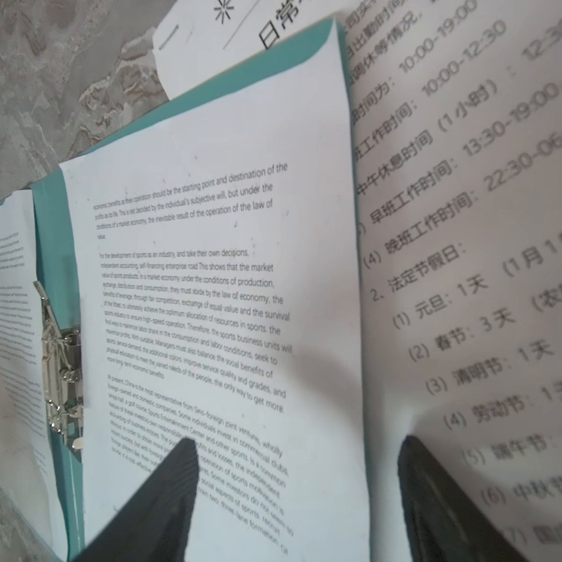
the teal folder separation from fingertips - 23 cm
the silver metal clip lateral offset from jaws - Left: 17 cm
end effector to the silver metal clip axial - 11 cm
